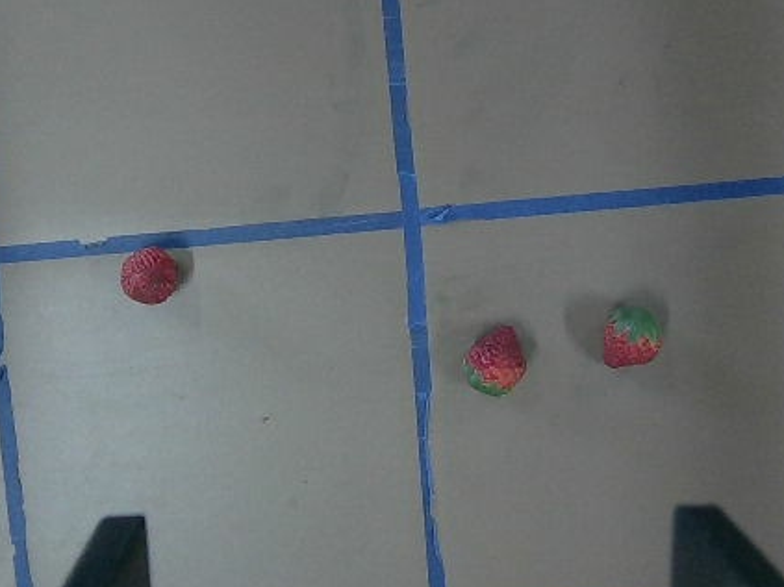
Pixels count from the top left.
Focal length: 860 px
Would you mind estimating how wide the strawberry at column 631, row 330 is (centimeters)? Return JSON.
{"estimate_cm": 2.9}
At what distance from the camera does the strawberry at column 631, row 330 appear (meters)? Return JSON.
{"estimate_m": 0.468}
